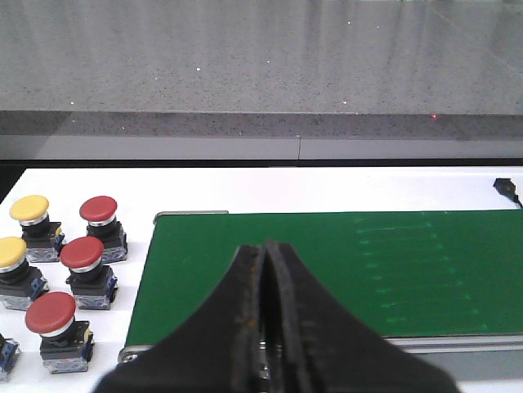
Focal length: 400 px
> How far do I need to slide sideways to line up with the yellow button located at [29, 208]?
Around 24.1 cm left.
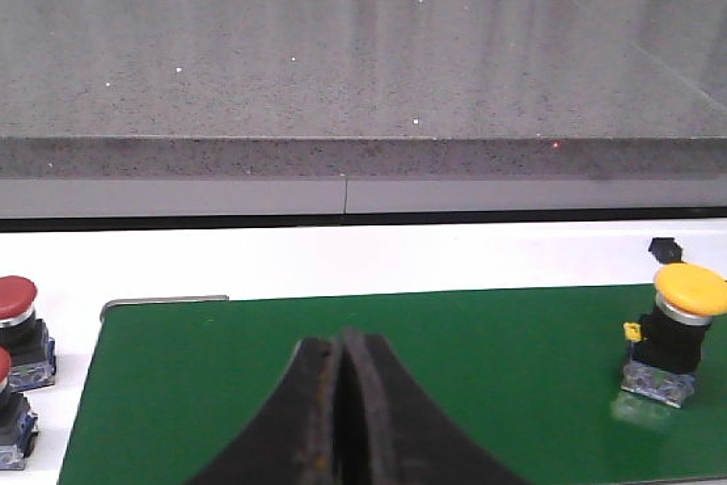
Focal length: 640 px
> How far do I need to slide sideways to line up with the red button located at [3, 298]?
Around 20.4 cm left.
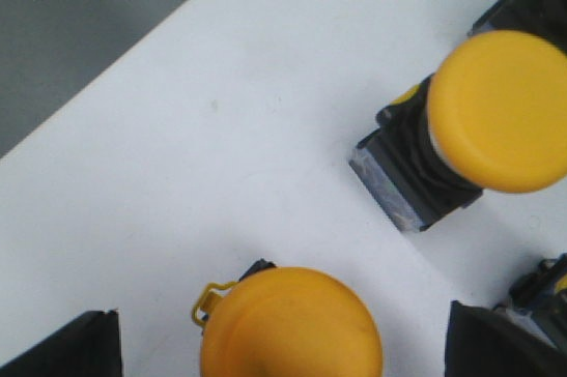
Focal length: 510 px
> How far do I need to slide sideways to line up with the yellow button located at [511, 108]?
Around 5.2 cm right.
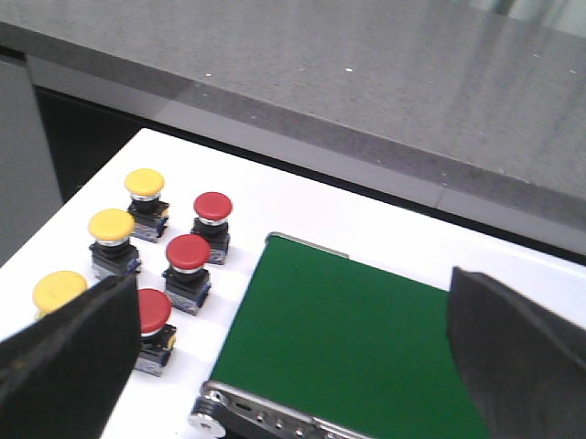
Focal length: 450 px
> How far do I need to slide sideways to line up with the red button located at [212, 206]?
Around 7.4 cm left.
